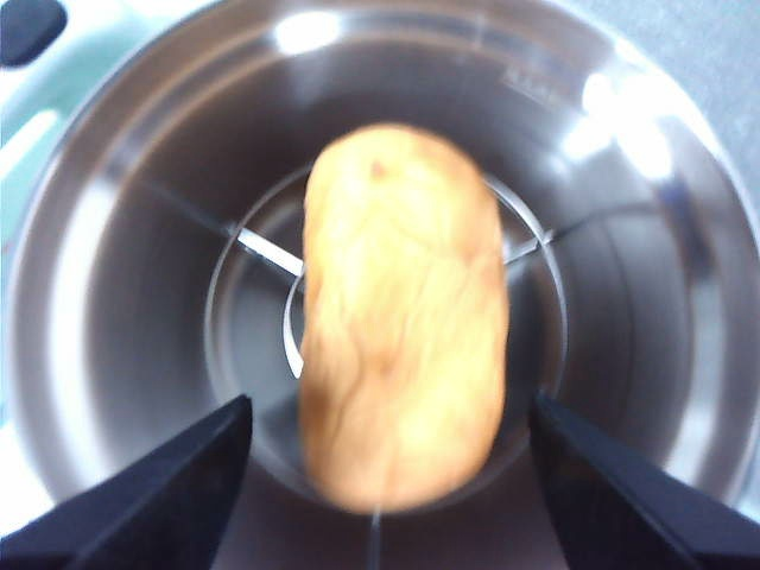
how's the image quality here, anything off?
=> It's somewhat blurry, with bright glare spots on the shiny surfaces.
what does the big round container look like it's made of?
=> Shiny metal, likely stainless steel
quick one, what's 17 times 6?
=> 17 times 6 is 102.
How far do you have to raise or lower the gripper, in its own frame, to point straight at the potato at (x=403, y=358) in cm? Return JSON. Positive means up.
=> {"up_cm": 1.8}
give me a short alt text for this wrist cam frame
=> Tan oblong object above a metal bowl
